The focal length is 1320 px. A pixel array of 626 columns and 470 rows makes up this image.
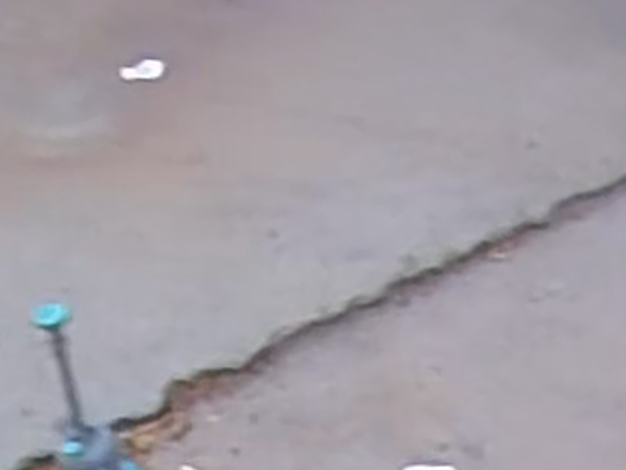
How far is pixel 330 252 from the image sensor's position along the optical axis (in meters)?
2.341

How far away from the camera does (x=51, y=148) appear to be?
2.595 meters

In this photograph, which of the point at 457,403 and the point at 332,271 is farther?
the point at 332,271

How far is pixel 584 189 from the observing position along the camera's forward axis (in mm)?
2390

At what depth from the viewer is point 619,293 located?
2.200m

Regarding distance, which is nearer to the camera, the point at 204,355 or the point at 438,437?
the point at 438,437

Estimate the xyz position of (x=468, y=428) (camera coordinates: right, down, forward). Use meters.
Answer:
(0.237, 0.293, 1.989)

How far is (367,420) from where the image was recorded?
2019 millimetres

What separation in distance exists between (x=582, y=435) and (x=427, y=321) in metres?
0.326

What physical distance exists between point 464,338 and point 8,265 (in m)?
0.809

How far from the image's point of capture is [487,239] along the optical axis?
2.319 m

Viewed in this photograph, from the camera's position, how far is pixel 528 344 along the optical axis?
2.124 m

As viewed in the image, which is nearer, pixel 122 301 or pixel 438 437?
pixel 438 437

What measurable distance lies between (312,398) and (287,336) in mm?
150

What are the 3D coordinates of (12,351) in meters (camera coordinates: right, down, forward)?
(-0.495, 0.192, 2.169)

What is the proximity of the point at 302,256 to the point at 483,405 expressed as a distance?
19.01 inches

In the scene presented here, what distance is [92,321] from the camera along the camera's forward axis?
224.3 centimetres

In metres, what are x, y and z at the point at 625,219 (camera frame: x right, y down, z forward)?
(0.556, -0.028, 2.334)

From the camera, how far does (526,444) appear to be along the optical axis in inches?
77.69

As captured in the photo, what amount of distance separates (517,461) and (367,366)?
293 millimetres

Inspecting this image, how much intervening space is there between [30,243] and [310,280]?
504 mm
